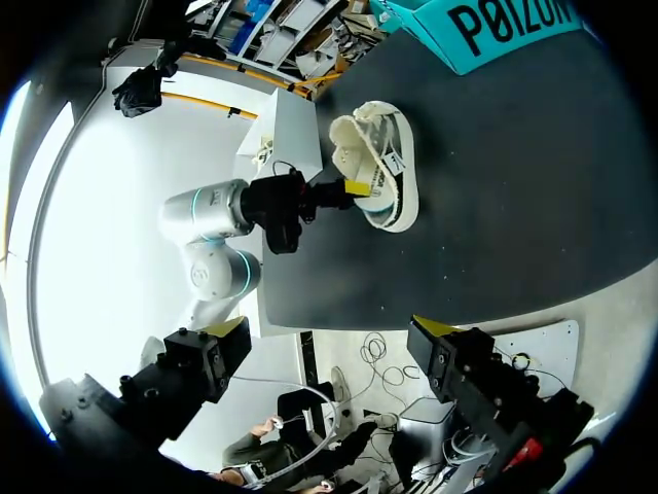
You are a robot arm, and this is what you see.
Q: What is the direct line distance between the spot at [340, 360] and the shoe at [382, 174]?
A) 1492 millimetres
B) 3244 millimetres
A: A
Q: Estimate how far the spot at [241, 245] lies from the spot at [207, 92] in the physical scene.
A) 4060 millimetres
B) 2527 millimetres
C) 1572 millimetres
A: C
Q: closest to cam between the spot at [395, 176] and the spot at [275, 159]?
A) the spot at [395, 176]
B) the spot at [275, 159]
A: A
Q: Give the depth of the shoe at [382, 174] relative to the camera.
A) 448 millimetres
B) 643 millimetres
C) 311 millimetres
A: C
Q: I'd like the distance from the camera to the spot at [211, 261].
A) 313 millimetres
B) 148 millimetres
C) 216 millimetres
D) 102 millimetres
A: A
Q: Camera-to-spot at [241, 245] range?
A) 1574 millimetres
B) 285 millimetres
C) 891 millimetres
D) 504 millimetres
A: A
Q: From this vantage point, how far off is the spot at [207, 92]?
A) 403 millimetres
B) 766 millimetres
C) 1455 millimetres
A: C
